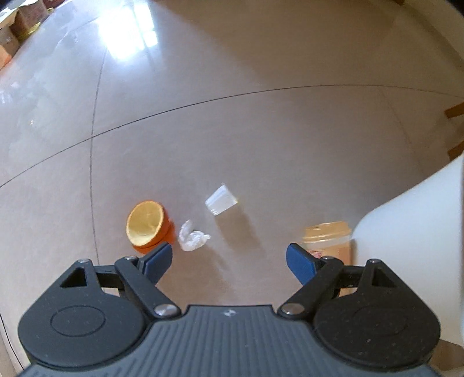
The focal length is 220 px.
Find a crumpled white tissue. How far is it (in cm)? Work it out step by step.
Location: (192, 239)
Opposite edges: (179, 230), (202, 246)
Size in the image = sqrt((202 - 179)**2 + (246 - 230)**2) = 28 px
Actual size ~ 5.0 cm
Distance = focal length * actual size / size in the image = 220 * 5.0 / 28 = 39.3 cm
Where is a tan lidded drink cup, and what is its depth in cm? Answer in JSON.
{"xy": [327, 240], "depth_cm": 29.5}
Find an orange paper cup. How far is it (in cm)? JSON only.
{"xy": [148, 228], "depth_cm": 34.5}
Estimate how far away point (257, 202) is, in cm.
37.9
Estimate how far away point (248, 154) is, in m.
0.402
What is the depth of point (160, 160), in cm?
41.2
